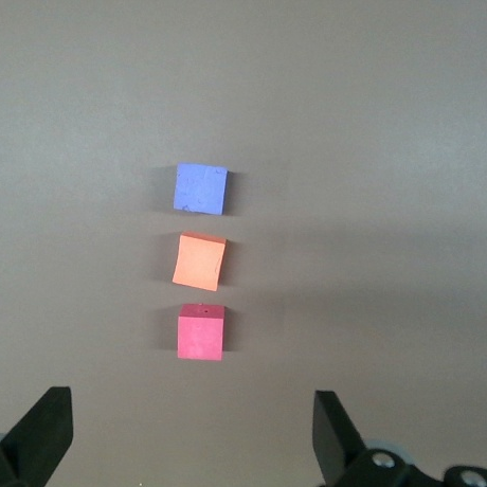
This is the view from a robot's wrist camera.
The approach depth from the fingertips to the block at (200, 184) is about 360 mm.
